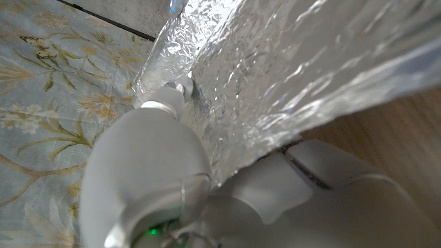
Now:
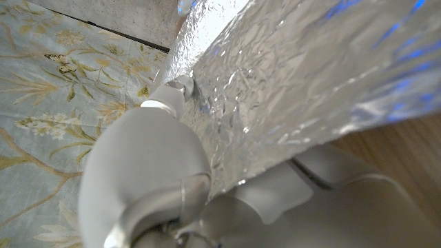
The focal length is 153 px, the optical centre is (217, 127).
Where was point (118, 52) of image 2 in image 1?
[106, 41]
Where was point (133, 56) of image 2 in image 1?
[123, 46]
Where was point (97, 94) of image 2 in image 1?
[80, 84]
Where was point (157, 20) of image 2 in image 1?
[151, 9]
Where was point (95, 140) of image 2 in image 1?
[76, 136]
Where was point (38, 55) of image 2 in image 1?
[12, 36]
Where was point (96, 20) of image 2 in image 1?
[84, 4]
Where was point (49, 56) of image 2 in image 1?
[26, 39]
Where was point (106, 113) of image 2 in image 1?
[89, 106]
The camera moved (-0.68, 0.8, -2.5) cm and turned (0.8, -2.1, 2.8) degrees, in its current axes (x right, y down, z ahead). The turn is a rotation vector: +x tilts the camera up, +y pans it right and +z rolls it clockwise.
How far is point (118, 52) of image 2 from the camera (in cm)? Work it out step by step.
Same point in image 1: (106, 41)
Lens distortion: small, but non-square pixels can throw off triangulation
Depth by eye ~ 60.4 cm
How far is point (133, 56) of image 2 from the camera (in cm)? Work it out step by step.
Same point in image 1: (123, 46)
Lens distortion: small, but non-square pixels can throw off triangulation
Depth by eye ~ 63.3 cm
